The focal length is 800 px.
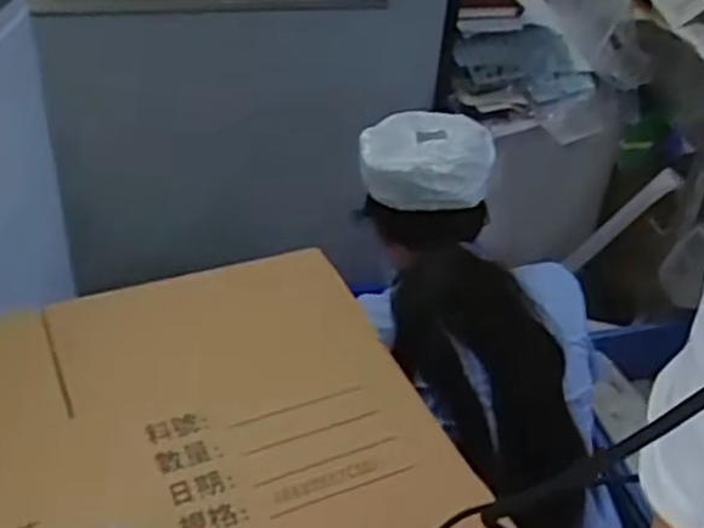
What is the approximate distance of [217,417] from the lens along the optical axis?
64.1cm

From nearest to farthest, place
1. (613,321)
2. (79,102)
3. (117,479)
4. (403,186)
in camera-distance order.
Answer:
(117,479)
(403,186)
(79,102)
(613,321)

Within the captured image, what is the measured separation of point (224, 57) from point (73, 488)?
0.799 metres

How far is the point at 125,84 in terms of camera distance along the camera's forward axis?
1.212 metres

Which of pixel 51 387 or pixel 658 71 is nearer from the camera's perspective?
pixel 51 387

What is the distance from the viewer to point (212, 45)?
3.884ft

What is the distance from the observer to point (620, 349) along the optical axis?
1.490 m

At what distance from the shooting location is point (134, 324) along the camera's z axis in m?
0.689

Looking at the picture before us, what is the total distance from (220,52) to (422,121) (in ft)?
1.155

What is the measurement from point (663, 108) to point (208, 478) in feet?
3.837

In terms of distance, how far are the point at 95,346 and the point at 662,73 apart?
3.704ft

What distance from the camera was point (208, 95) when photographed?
1313 mm

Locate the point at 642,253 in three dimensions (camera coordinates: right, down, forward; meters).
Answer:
(0.551, -0.020, 1.493)

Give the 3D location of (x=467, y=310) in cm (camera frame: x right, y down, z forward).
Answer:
(13.9, 5.6, 95.6)

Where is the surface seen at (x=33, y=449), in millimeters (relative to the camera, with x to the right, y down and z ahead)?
(-235, 137, 601)

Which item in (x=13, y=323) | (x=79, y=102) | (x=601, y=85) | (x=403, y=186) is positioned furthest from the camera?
(x=601, y=85)

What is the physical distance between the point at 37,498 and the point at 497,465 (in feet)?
1.913

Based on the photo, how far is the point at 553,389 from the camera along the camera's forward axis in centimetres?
100.2

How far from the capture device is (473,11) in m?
1.251

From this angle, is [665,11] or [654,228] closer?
[665,11]

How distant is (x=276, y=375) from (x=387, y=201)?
421 millimetres

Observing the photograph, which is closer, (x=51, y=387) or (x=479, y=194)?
(x=51, y=387)

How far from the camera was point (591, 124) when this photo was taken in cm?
137.9
